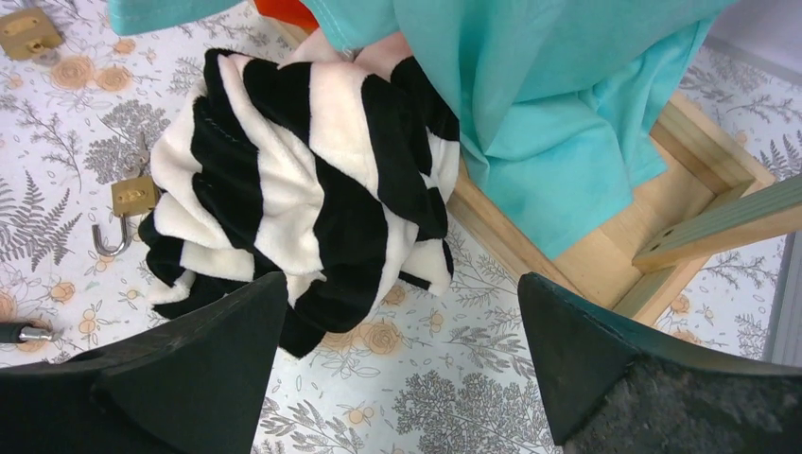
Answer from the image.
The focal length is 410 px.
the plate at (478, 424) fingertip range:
No plate in view
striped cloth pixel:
(284, 189)
